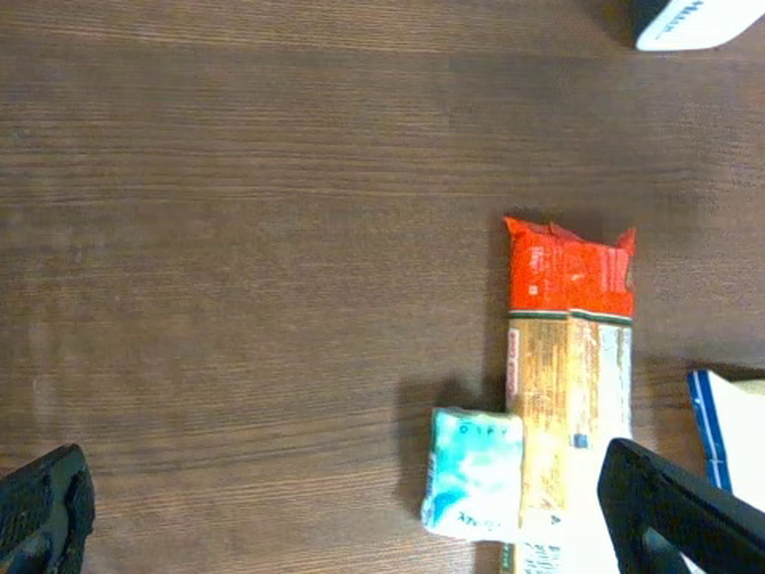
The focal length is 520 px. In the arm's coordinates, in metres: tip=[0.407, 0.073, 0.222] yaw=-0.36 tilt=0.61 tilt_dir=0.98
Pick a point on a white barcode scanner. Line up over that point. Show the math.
White barcode scanner: at (678, 24)
Where the gripper would land: (286, 389)
Offset right in the picture ≈ 0.272 m
Offset up in the picture ≈ 0.262 m
Picture right, in the arm's axes = (cos(yaw), sin(yaw)) = (cos(-0.36), sin(-0.36)) = (0.936, -0.352)
Picture up, in the arm's axes = (-sin(yaw), cos(yaw)) = (0.352, 0.936)
Move = offset right × picture right + offset up × picture up = 0.272 × (0.936, -0.352) + 0.262 × (0.352, 0.936) = (0.347, 0.149) m
New position = tip + move = (0.407, 0.073) + (0.347, 0.149) = (0.754, 0.222) m
Length of the move = √(0.347² + 0.149²) = 0.378 m
Lined up before the move (within 0.02 m)? 0.378 ≥ 0.02, so no
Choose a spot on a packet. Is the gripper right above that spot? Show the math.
Packet: at (472, 488)
Where the gripper would land: (286, 389)
Offset right in the picture ≈ 0.111 m
Offset up in the picture ≈ -0.057 m
Picture right, in the arm's axes = (cos(yaw), sin(yaw)) = (cos(-0.36), sin(-0.36)) = (0.936, -0.352)
Picture up, in the arm's axes = (-sin(yaw), cos(yaw)) = (0.352, 0.936)
Move = offset right × picture right + offset up × picture up = 0.111 × (0.936, -0.352) + (-0.057) × (0.352, 0.936) = (0.084, -0.092) m
New position = tip + move = (0.407, 0.073) + (0.084, -0.092) = (0.491, -0.019) m
Length of the move = √(0.084² + (-0.092)²) = 0.125 m
Lined up (within 0.02 m)? 0.125 ≥ 0.02, so no
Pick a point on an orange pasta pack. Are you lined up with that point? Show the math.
Orange pasta pack: at (572, 295)
Where the gripper would land: (286, 389)
Offset right in the picture ≈ 0.179 m
Offset up in the picture ≈ 0.062 m
Picture right, in the arm's axes = (cos(yaw), sin(yaw)) = (cos(-0.36), sin(-0.36)) = (0.936, -0.352)
Picture up, in the arm's axes = (-sin(yaw), cos(yaw)) = (0.352, 0.936)
Move = offset right × picture right + offset up × picture up = 0.179 × (0.936, -0.352) + 0.062 × (0.352, 0.936) = (0.189, -0.005) m
New position = tip + move = (0.407, 0.073) + (0.189, -0.005) = (0.596, 0.068) m
Length of the move = √(0.189² + (-0.005)²) = 0.189 m
Lined up (within 0.02 m)? 0.189 ≥ 0.02, so no
